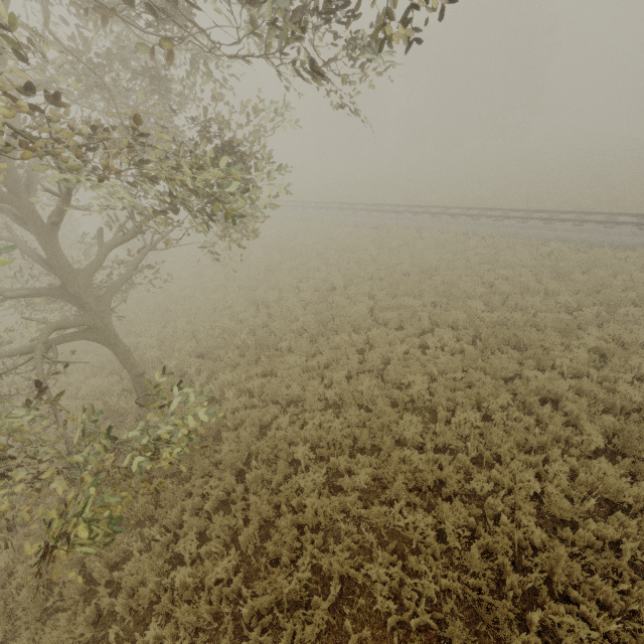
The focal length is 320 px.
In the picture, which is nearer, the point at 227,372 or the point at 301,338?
the point at 227,372

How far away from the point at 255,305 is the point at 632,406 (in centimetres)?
1286

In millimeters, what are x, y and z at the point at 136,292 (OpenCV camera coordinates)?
(-9702, -1551, 16828)

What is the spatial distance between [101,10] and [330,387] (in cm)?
875

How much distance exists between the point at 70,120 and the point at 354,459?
24.8 ft

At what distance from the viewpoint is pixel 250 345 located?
438 inches

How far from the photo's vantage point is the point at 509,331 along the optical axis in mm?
9617

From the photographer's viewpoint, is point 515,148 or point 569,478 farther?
point 515,148

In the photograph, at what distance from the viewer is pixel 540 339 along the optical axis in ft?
32.8

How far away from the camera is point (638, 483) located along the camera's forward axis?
19.8ft

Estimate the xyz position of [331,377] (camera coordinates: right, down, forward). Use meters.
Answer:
(0.29, 1.67, 9.64)

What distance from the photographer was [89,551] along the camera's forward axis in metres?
3.92

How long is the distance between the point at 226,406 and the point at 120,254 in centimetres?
1855

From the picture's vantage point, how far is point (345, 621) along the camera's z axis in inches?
194

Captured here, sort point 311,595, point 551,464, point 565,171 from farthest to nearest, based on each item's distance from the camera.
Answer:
point 565,171, point 551,464, point 311,595

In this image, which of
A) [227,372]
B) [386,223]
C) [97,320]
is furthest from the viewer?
[386,223]

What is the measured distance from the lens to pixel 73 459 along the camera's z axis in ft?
15.7

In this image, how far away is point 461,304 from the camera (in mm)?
11469

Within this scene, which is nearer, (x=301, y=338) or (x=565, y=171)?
(x=301, y=338)

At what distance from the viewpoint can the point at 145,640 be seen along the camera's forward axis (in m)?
5.06

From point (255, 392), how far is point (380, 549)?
526 cm

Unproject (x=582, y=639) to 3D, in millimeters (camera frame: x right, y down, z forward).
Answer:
(3701, 4518, 4582)
